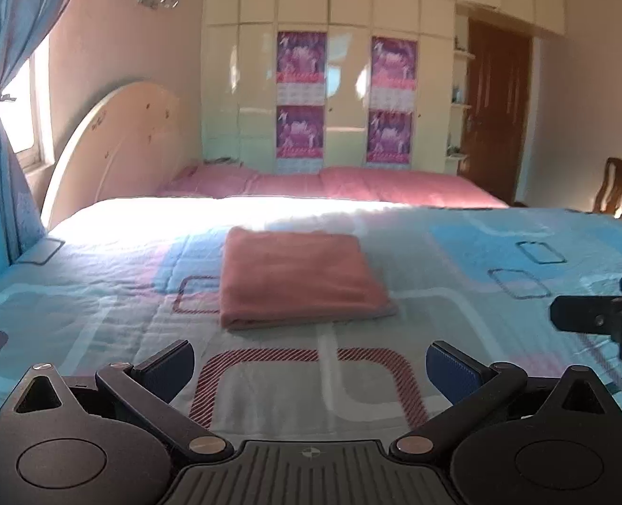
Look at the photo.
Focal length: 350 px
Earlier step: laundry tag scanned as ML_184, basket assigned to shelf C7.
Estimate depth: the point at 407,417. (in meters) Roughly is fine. about 0.3 m
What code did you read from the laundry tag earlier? ML_184
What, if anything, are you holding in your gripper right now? My gripper isn't holding anything.
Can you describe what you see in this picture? A folded pink cloth lies on a bed with a patterned blue cover in a bedroom, with pale cabinets and a brown door in the background and black gripper parts in the foreground.
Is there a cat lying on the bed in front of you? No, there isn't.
